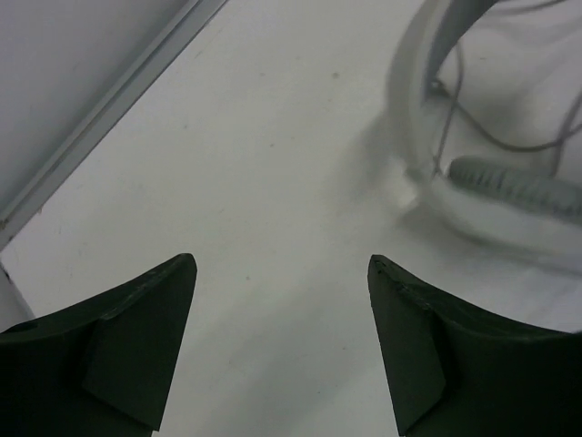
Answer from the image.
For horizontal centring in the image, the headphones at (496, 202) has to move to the left.
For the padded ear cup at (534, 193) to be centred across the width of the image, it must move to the left.
